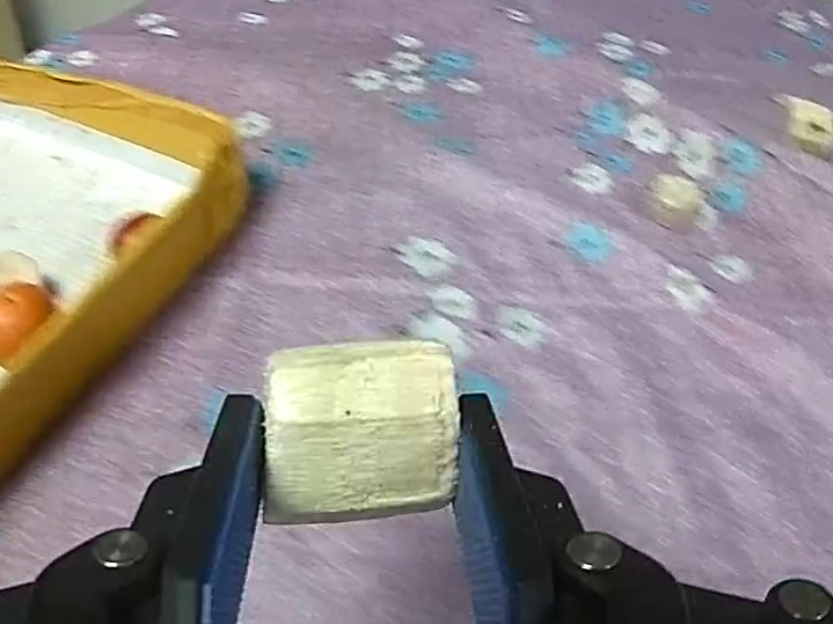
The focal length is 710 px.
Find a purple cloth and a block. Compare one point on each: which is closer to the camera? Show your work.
Purple cloth: pixel (446, 203), depth ~ 33.7 cm
Block: pixel (362, 423), depth ~ 10.4 cm
Compare the depths: 10.4 < 33.7
Answer: block
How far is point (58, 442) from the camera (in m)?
0.24
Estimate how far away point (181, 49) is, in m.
0.47
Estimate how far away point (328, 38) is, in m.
0.50
